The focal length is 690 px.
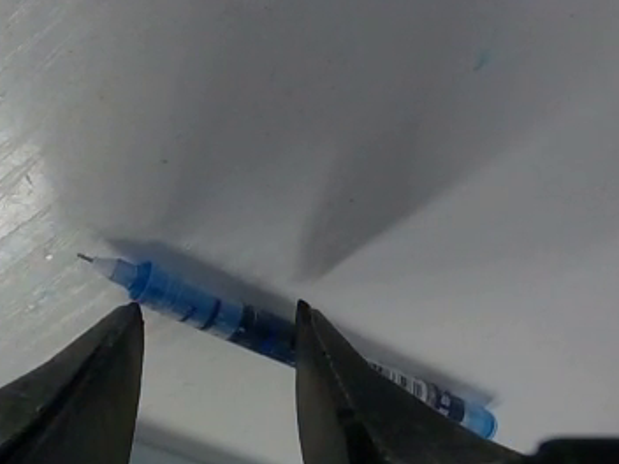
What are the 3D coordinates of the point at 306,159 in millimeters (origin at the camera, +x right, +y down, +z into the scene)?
(-1, -15, 141)

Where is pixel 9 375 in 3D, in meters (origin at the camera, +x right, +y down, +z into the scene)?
(-0.073, 0.035, 0.162)

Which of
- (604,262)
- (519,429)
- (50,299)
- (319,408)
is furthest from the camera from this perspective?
(519,429)

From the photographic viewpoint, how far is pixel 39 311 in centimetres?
15.2

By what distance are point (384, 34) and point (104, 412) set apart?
0.08 meters

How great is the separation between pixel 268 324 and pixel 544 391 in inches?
3.56

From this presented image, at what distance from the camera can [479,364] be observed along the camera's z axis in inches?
7.50

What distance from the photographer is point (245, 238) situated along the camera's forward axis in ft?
0.49

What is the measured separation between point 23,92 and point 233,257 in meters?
0.06

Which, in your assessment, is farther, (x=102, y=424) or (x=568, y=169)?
(x=568, y=169)

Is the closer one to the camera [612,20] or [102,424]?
[102,424]

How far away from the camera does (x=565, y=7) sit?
0.13 m

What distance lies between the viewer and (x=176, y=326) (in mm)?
162

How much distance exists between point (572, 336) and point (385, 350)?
0.167 ft

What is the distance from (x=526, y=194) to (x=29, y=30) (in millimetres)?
108

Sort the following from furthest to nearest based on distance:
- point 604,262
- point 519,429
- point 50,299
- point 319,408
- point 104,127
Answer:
point 519,429 > point 604,262 > point 50,299 > point 104,127 > point 319,408

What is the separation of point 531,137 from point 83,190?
93 millimetres

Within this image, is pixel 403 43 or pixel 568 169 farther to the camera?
pixel 568 169

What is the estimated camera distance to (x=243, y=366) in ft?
0.57

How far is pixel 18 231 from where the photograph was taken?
138 millimetres

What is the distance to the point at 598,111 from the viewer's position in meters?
0.15

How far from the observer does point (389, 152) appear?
144mm

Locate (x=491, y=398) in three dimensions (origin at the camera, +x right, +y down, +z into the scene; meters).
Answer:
(0.051, 0.047, 0.200)
